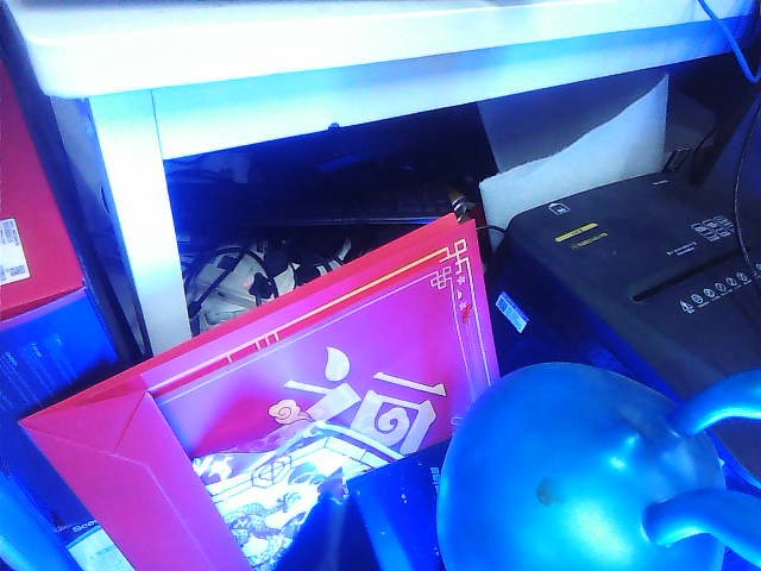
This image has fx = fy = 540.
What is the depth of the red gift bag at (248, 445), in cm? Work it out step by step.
Real size ≈ 39.6 cm
Endpoints: (96, 519), (490, 329)
Size in pixels = √((490 - 96)² + (519 - 329)²) = 437 px
Distance = focal length · real size / size in pixels = 540 · 39.6 / 437 = 48.9 cm
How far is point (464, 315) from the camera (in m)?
0.556
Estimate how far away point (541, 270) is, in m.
0.594
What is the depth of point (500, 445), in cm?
33.1
